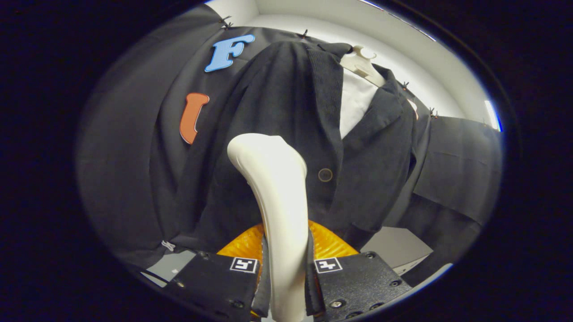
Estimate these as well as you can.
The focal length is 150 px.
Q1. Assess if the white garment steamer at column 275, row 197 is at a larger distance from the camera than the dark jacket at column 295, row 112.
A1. No.

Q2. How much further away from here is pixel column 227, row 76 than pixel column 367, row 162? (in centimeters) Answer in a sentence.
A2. Along the optical axis, pixel column 227, row 76 is offset behind pixel column 367, row 162 by 35.3 centimetres.

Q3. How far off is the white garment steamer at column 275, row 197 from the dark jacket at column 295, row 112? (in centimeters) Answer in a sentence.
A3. Measured in 3D, the distance from the dark jacket at column 295, row 112 to the white garment steamer at column 275, row 197 is 14.0 centimetres.

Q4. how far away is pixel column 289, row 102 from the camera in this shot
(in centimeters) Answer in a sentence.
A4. The distance from the camera to pixel column 289, row 102 is 19.0 centimetres.

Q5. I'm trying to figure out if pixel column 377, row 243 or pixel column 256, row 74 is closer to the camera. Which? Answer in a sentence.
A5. Between pixel column 377, row 243 and pixel column 256, row 74, the one closer to the camera is pixel column 256, row 74.

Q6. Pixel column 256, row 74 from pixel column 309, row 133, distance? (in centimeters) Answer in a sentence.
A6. Taking depth into account, pixel column 256, row 74 and pixel column 309, row 133 are 14.1 centimetres apart.

